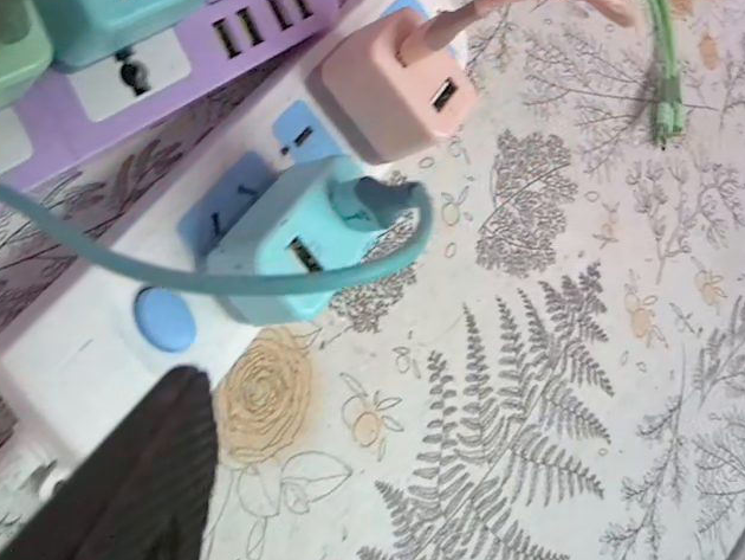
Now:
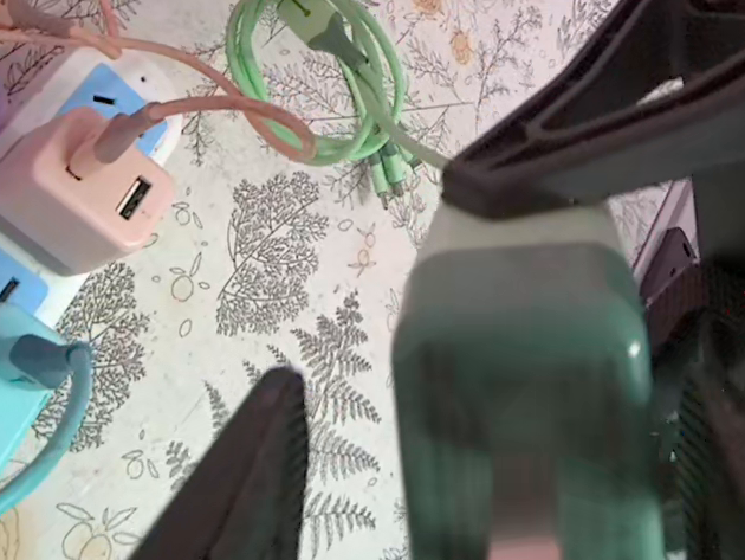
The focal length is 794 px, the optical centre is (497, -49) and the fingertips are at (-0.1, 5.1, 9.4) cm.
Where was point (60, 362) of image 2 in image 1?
[401, 198]
